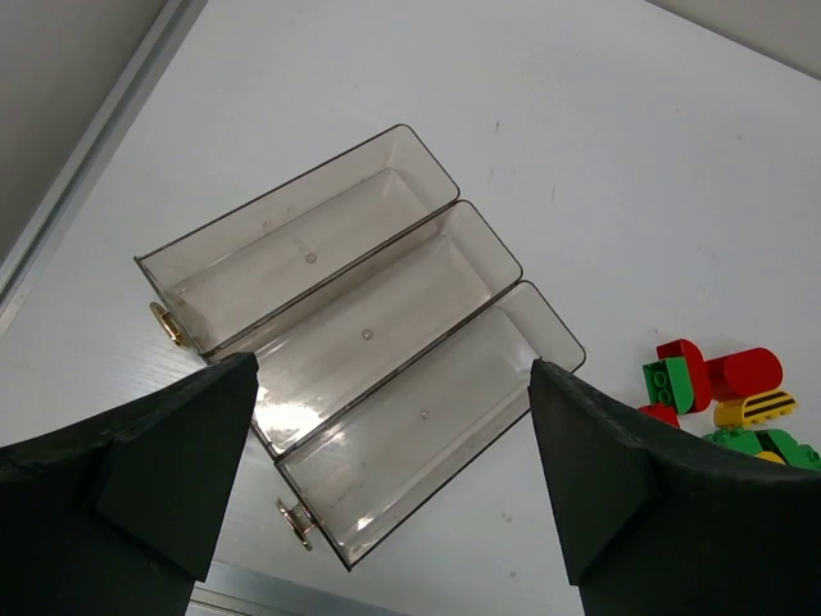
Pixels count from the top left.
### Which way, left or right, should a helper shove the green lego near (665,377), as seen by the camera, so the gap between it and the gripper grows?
right

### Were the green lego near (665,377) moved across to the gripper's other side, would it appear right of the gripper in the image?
no

